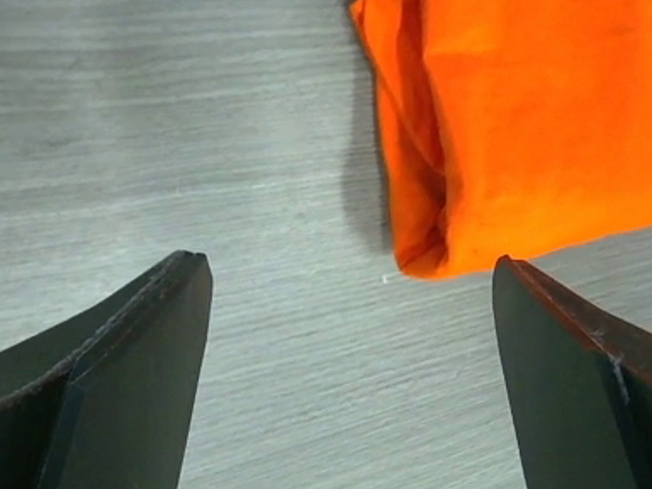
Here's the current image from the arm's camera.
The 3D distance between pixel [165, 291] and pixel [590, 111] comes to 0.220 metres.
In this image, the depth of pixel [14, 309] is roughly 0.238 metres.
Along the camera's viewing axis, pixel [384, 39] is 0.254 metres out.
